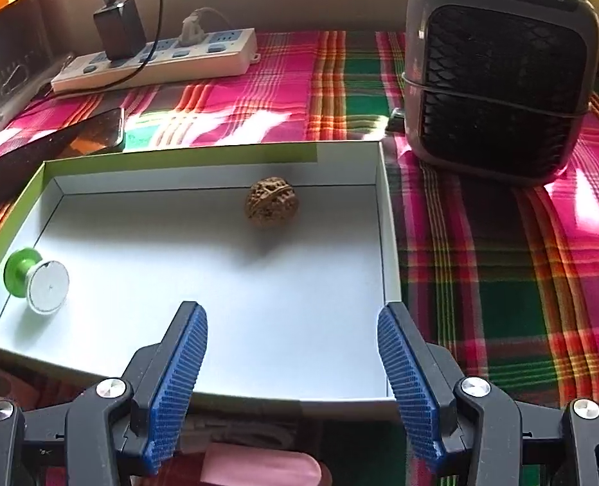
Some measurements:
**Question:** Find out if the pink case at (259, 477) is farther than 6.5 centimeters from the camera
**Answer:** yes

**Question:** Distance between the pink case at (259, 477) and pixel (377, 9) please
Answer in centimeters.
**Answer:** 49.9 centimeters

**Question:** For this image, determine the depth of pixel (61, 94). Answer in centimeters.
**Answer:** 39.3 centimeters

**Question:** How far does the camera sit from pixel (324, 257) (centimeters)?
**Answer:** 21.2 centimeters

